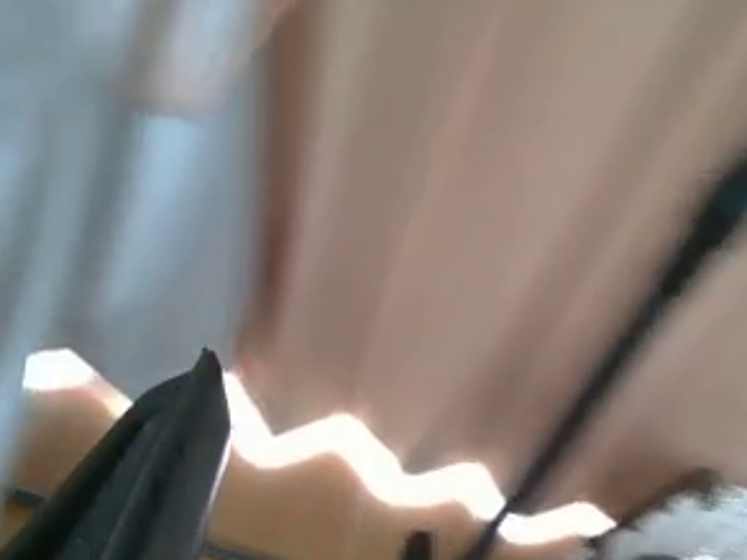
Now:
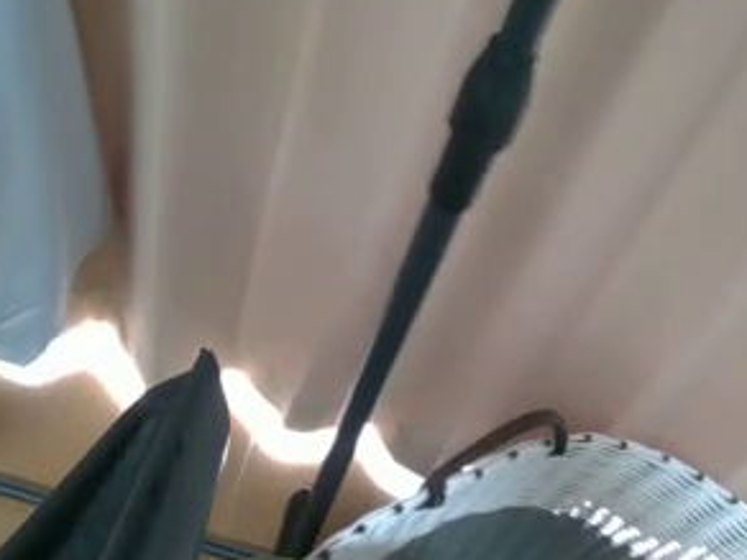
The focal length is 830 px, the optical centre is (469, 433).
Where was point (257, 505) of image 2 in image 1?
[376, 546]
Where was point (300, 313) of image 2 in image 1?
[430, 369]
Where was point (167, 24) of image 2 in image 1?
[346, 113]
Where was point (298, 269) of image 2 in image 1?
[433, 330]
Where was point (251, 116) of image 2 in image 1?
[411, 193]
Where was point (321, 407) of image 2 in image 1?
[431, 452]
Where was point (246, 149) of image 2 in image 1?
[401, 222]
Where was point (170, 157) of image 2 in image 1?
[327, 230]
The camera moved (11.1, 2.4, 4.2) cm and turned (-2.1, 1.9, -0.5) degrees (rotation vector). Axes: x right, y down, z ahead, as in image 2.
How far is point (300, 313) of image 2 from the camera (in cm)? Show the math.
Match in image 1: (430, 369)
Lens distortion: small
With the camera's turn undone = (430, 369) rotated by (2.1, -1.9, 0.5) degrees = (403, 338)
Disparity in x = 403 - 300 = 103 px
Pixels from centre = 403 - 469 = -66 px
Depth = (focal length * move right - pixels from centre * move ahead) / disparity = (830 * 11.1 - (-66) * 4.2) / 103 = (9213 - (-277.2)) / 103 = 9490.2 / 103 = 92.1 cm
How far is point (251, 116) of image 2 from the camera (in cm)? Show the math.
Match in image 1: (411, 193)
Lens distortion: small
With the camera's turn undone = (411, 193) rotated by (2.1, -1.9, 0.5) degrees = (385, 158)
Disparity in x = 385 - 251 = 134 px
Pixels from centre = 385 - 469 = -84 px
Depth = (focal length * move right - pixels from centre * move ahead) / disparity = (830 * 11.1 - (-84) * 4.2) / 134 = (9213 - (-352.8)) / 134 = 9565.8 / 134 = 71.4 cm
